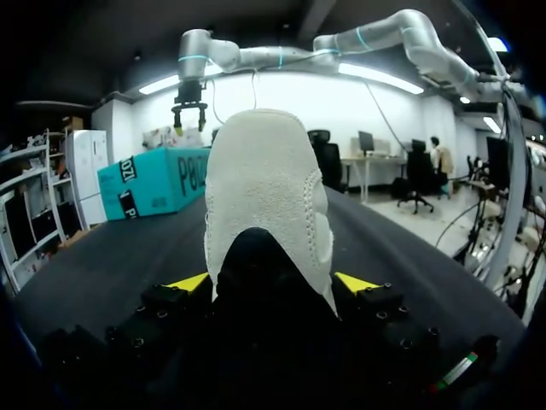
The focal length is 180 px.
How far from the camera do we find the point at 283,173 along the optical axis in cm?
8.2

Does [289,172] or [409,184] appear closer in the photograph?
[289,172]

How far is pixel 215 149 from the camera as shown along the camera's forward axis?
0.087 metres

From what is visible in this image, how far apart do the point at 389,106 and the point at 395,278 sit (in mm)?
4399

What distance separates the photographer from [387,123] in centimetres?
302.5

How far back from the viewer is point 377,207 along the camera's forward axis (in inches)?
96.10

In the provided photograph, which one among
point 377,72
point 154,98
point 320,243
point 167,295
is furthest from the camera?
point 154,98

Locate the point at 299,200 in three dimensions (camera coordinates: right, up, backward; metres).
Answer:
(0.011, 0.005, -0.083)

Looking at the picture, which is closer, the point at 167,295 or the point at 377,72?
the point at 167,295

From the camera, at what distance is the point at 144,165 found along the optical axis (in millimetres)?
336

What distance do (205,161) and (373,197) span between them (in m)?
3.125

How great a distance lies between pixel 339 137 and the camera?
3048 millimetres

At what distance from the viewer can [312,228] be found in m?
0.085

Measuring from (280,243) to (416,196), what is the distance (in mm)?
3021

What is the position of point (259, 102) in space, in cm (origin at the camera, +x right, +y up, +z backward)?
(-26.2, 190.8, -276.4)

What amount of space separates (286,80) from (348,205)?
3.343 m

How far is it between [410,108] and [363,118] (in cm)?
167.0

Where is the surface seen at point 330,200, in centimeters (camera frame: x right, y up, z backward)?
(11.6, 2.1, -36.2)

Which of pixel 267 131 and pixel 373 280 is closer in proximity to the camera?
pixel 267 131

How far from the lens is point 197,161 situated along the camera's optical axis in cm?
52.5

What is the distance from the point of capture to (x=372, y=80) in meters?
2.725

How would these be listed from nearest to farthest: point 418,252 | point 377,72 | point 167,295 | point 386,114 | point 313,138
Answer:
point 167,295 → point 418,252 → point 313,138 → point 377,72 → point 386,114

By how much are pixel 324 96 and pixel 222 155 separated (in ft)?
11.761
